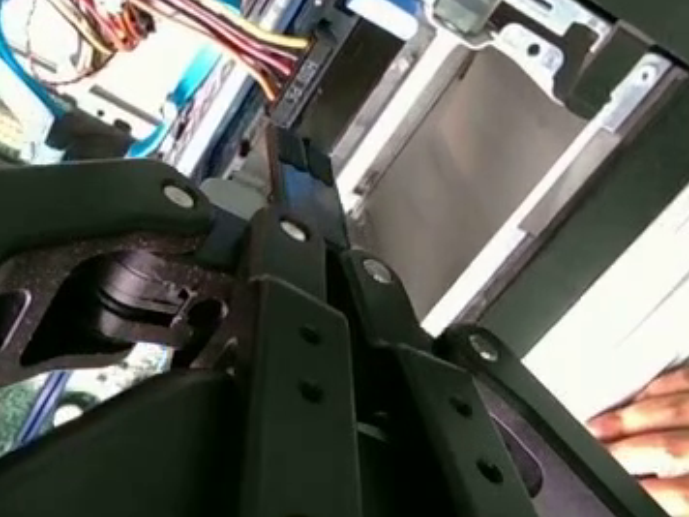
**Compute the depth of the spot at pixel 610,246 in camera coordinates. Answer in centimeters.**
roughly 20.5 centimeters

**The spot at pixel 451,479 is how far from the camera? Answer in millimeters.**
roughly 85 millimeters

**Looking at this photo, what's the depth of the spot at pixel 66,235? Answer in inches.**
roughly 3.6 inches

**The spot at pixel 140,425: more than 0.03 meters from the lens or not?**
yes

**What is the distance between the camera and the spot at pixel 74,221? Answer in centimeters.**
roughly 9.3 centimeters

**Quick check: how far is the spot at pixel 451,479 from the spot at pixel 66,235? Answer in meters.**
roughly 0.053 meters

